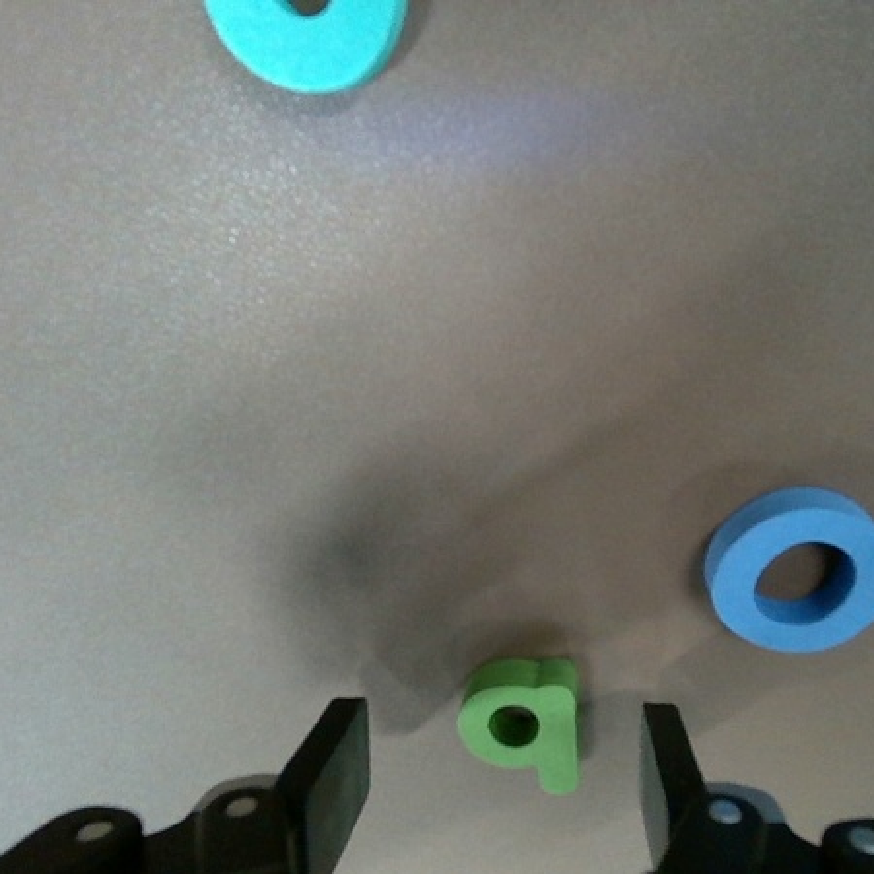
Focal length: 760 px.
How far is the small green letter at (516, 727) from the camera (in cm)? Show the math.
Physical span: about 2.4 cm
Edges: (459, 729), (575, 726)
Apparent span = sqrt((575 - 459)^2 + (729 - 726)^2) = 116 px
Depth = focal length * physical span / apparent span = 760 * 2.4 / 116 = 15.7 cm
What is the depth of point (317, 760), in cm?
13.4
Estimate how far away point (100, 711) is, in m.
0.16
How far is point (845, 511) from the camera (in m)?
0.13
